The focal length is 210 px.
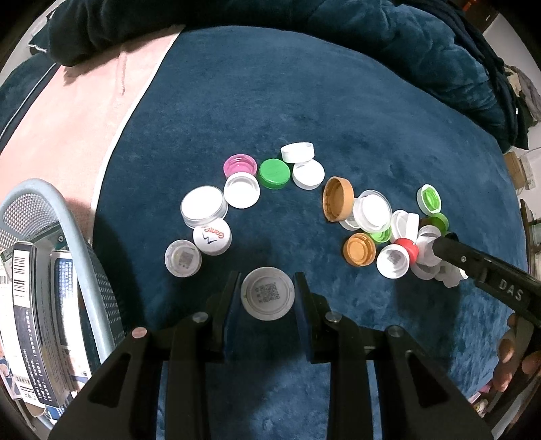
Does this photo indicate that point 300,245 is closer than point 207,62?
Yes

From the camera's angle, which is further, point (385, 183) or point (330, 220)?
point (385, 183)

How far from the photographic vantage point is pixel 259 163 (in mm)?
201

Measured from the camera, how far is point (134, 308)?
147mm

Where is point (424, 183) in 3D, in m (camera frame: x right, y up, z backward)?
(0.222, 0.059, -0.231)

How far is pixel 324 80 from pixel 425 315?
354 millimetres

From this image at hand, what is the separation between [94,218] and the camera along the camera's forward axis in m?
0.161

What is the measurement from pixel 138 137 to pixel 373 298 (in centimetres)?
31.1

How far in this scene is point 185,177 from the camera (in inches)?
7.35

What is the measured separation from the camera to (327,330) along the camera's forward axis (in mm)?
74

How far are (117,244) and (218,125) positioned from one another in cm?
16.5

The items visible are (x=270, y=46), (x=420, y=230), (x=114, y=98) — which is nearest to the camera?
(x=420, y=230)

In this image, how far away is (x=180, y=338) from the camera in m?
0.064

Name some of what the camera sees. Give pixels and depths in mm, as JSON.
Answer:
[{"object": "white QR-marked cap", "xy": [267, 292], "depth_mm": 118}, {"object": "blue cloth", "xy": [304, 101], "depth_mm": 235}]

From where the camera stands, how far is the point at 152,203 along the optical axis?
6.91 inches

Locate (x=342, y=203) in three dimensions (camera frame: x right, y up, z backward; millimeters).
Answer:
(63, 18, -171)

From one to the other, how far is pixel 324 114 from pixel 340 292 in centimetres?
21.2

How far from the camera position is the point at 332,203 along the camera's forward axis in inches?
7.39
